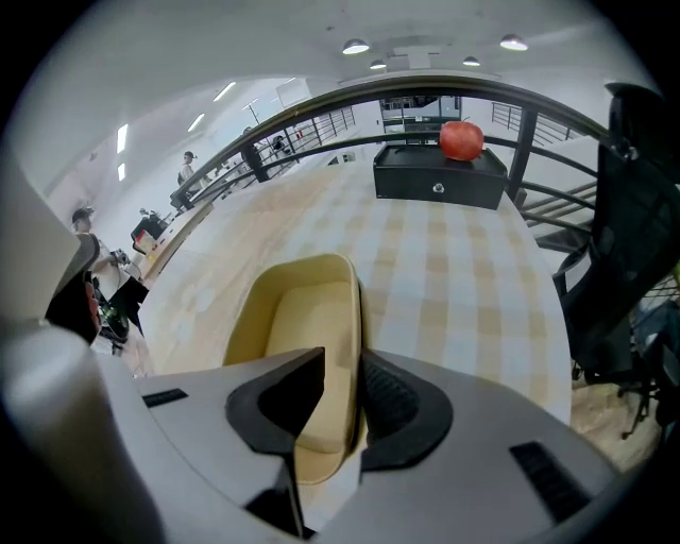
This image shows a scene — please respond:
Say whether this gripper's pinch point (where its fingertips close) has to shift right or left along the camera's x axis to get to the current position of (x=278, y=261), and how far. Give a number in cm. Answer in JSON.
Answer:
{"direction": "left", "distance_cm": 11.0}

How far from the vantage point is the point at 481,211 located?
0.232m

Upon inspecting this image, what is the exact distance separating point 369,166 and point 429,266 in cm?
41.3

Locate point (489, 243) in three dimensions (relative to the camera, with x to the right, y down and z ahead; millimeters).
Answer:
(222, -40, 192)

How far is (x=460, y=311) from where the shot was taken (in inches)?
6.09

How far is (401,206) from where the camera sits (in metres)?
0.289

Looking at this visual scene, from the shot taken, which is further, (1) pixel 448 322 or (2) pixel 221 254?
(2) pixel 221 254

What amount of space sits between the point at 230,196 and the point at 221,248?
0.594 m

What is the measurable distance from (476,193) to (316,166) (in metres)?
4.031

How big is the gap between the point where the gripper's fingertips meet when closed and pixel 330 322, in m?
0.050

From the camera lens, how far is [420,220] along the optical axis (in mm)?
254

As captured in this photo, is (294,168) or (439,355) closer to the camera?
(439,355)

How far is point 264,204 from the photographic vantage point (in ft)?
1.588

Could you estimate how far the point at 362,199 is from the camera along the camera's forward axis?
0.337 meters

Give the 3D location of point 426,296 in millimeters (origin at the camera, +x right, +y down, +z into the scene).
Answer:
(100, 32, 177)

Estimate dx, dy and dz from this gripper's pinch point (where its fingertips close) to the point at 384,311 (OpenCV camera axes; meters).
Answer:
(0.055, -0.004, 0.074)

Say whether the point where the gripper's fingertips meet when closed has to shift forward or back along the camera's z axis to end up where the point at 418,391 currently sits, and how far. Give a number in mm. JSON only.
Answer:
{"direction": "back", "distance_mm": 54}

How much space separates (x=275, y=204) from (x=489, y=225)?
20.82 inches

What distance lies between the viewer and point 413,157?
268 mm

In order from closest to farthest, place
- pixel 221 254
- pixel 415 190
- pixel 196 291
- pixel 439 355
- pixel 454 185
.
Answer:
pixel 439 355
pixel 454 185
pixel 415 190
pixel 196 291
pixel 221 254

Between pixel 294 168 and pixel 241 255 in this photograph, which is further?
pixel 294 168

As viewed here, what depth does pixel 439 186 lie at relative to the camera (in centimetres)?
24.6

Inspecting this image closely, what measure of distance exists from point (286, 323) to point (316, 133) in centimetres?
539.4

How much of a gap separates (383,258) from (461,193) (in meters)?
0.201

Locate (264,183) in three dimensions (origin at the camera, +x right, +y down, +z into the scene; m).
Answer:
(-0.375, -0.413, 0.666)

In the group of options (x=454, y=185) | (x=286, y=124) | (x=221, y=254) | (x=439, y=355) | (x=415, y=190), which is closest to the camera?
(x=439, y=355)

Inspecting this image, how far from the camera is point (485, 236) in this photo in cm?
20.1
